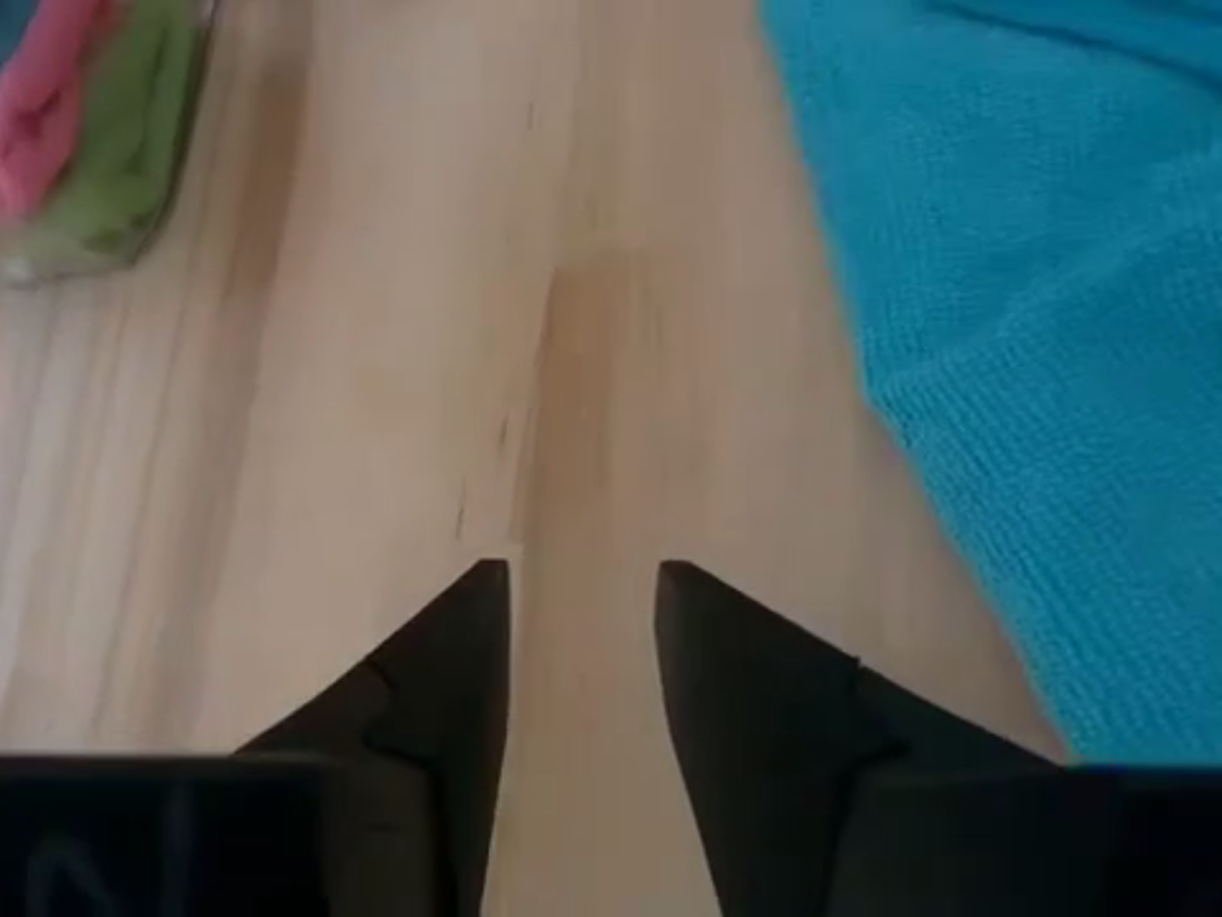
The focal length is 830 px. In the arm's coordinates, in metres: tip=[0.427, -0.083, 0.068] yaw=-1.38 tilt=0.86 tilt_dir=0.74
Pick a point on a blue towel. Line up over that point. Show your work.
Blue towel: at (1027, 334)
Where the gripper would land: (760, 663)
Error right in the picture: about 0.057 m
Error up in the picture: about 0.049 m
Picture right, in the arm's axes = (cos(yaw), sin(yaw)) = (cos(-1.38), sin(-1.38)) = (0.190, -0.982)
Picture up, in the arm's axes = (-sin(yaw), cos(yaw)) = (0.982, 0.190)
Move = error right * picture right + error up * picture up = 0.057 * (0.190, -0.982) + 0.049 * (0.982, 0.190) = (0.059, -0.047) m
Target = tip + move = (0.427, -0.083) + (0.059, -0.047) = (0.486, -0.130) m
Length of the move = sqrt(0.059^2 + (-0.047)^2) = 0.075 m
Already lined up (within 0.02 m)? 0.075 >= 0.02, so no
